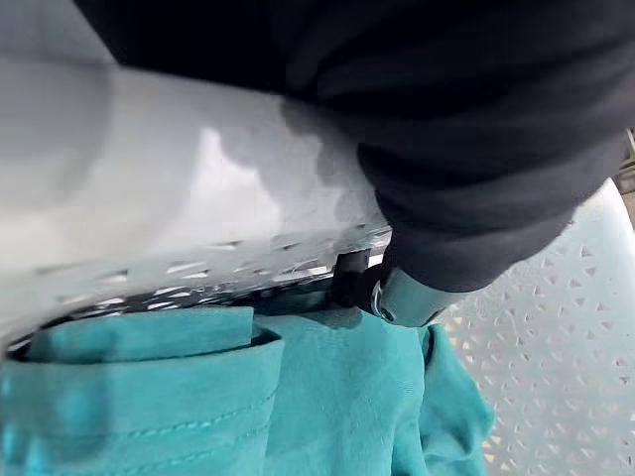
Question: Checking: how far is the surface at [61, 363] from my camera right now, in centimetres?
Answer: 7.2

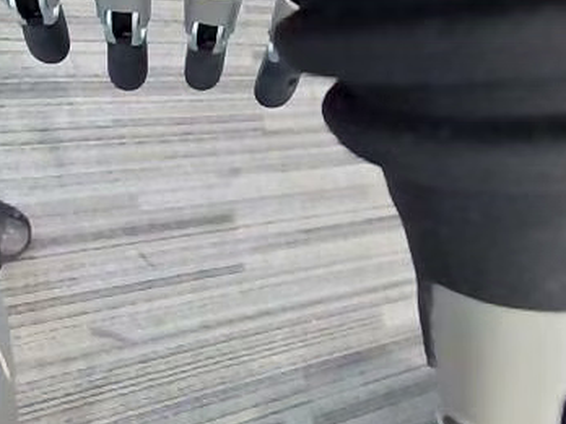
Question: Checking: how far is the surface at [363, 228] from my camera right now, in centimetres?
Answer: 79.8

